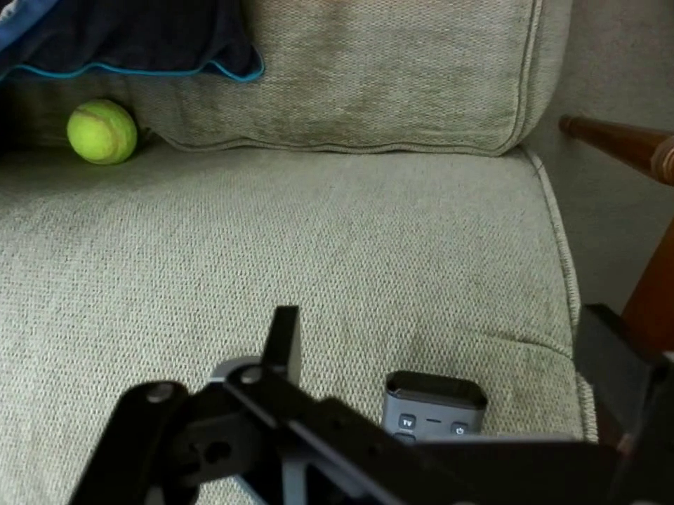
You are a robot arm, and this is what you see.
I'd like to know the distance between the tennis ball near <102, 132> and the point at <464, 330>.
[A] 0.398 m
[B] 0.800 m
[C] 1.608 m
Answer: A
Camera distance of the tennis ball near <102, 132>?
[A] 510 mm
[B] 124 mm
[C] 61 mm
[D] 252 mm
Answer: A
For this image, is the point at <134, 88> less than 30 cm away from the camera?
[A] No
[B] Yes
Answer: A
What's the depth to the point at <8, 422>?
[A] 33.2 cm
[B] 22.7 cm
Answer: A
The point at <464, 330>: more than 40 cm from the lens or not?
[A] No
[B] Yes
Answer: A
